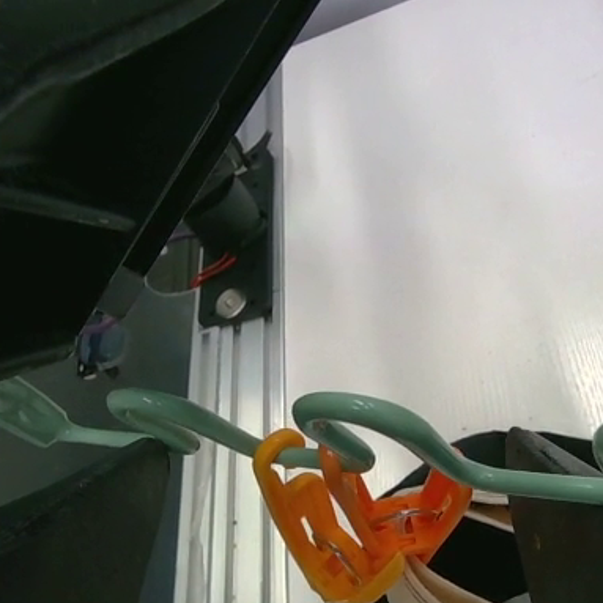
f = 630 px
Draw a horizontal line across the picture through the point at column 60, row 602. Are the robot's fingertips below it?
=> no
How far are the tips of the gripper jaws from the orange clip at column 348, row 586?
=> 1.3 in
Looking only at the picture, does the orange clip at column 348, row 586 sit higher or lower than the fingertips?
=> lower
